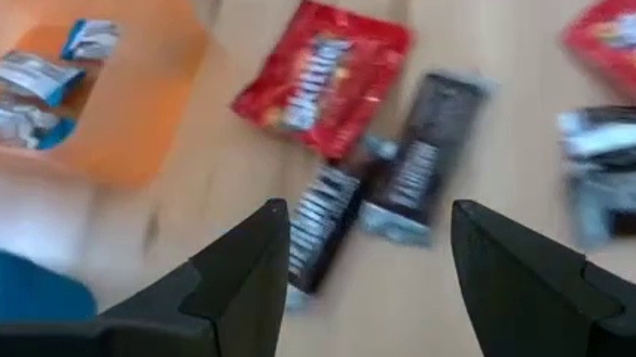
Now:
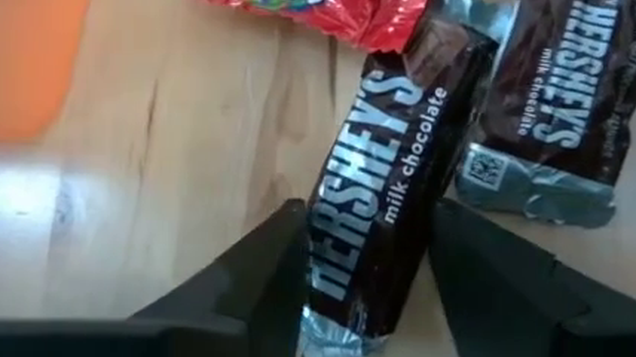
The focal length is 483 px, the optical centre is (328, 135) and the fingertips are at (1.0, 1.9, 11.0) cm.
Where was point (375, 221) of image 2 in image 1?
[318, 237]
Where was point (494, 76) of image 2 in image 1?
[381, 173]
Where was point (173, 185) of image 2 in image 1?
[218, 217]
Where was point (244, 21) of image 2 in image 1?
[267, 135]
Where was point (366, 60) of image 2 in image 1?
[324, 161]
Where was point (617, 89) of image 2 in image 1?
[434, 183]
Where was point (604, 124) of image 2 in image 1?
[427, 198]
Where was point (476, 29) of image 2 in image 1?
[375, 152]
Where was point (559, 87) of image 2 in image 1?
[409, 179]
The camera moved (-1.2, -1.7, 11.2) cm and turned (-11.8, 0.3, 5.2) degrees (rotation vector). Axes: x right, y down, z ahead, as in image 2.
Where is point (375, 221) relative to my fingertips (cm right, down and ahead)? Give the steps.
Match in image 1: (318, 237)
Lens distortion: small
Without the rotation = (318, 237) rotated by (11.8, -0.3, -5.2) degrees = (320, 137)
Shift in y = 137 - 221 = -84 px
Pixels from centre = 137 - 135 = 2 px
Depth = (focal length * move down - pixels from centre * move ahead) / shift = (483 * (-1.7) - 2 * 11.2) / (-84) = (-821.1 - 22.4) / (-84) = -843.5 / (-84) = 10.0 cm
Right of the camera = (x - centre x) * depth / focal length = (375 - 328) * 10.0 / 483 = 1.0 cm
Down from the camera = (y - centre y) * depth / focal length = (221 - 135) * 10.0 / 483 = 1.8 cm
From the fingertips = (right, down, depth) - fingertips = (1.0, 1.8, 10.0) - (1.0, 1.9, 11.0) = (0.0, -0.1, -1.0) cm
Would closing now pinch that exact spot? yes
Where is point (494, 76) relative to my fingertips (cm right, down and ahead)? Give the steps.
Match in image 1: (381, 173)
Lens distortion: small
Without the rotation = (381, 173) rotated by (11.8, -0.3, -5.2) degrees = (377, 68)
Shift in x = 377 - 494 = -117 px
Pixels from centre = 377 - 328 = 49 px
Depth = (focal length * move right - pixels from centre * move ahead) / shift = (483 * (-1.2) - 49 * 11.2) / (-117) = (-579.6 - 548.8) / (-117) = -1128.4 / (-117) = 9.6 cm
Right of the camera = (x - centre x) * depth / focal length = (494 - 328) * 9.6 / 483 = 3.3 cm
Down from the camera = (y - centre y) * depth / focal length = (76 - 135) * 9.6 / 483 = -1.2 cm
From the fingertips = (right, down, depth) - fingertips = (3.3, -1.2, 9.6) - (1.0, 1.9, 11.0) = (2.3, -3.1, -1.4) cm
Would closing now pinch that exact spot? no
